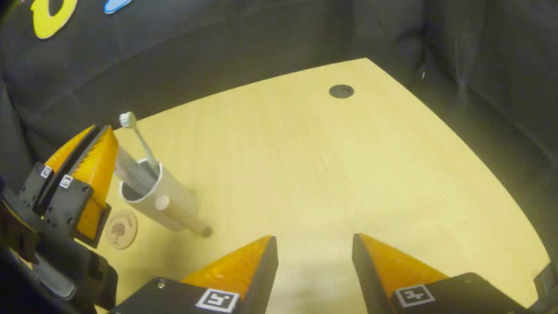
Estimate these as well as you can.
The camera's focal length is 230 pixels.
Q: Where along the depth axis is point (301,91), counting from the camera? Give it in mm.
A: 495 millimeters from the camera.
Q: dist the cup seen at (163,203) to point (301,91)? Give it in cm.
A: Just about 39.8 centimeters.
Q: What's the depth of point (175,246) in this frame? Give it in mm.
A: 294 millimeters from the camera.
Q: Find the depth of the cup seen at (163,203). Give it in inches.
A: About 8.7 inches.
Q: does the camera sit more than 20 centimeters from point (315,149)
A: yes
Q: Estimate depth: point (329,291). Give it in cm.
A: 21.4 centimeters or so.
